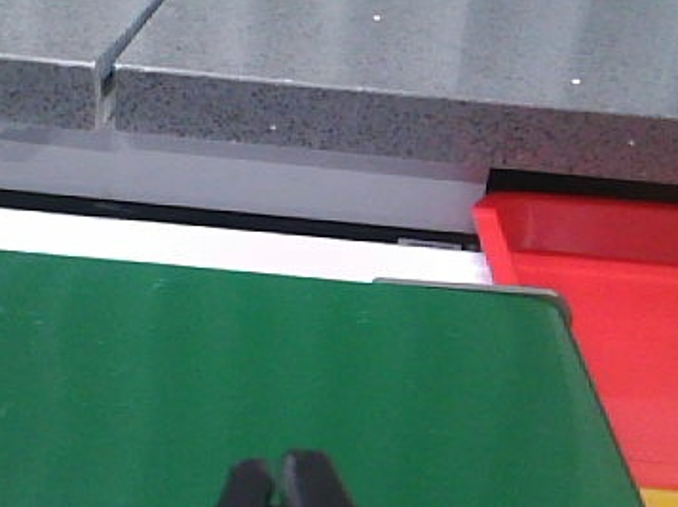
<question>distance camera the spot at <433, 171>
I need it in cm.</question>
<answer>55.0 centimetres.</answer>
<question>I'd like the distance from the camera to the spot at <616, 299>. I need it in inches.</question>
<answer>20.8 inches.</answer>
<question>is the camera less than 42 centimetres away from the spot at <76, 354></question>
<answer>Yes.</answer>
